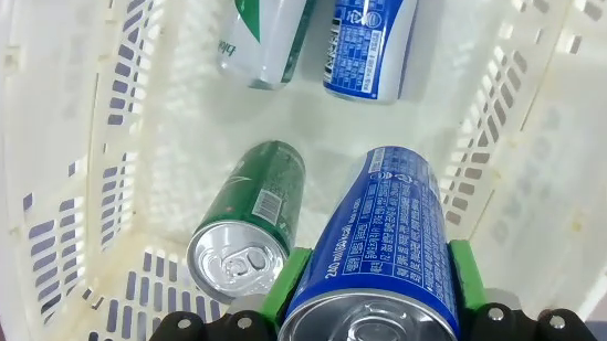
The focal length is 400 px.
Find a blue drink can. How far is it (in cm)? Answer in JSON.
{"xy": [368, 333], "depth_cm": 9.8}
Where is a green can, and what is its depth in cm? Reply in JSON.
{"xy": [241, 245], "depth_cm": 18.1}
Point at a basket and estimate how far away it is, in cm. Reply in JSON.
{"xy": [555, 71], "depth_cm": 18.6}
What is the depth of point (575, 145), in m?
0.156
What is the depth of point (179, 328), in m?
0.093
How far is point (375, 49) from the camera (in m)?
0.229
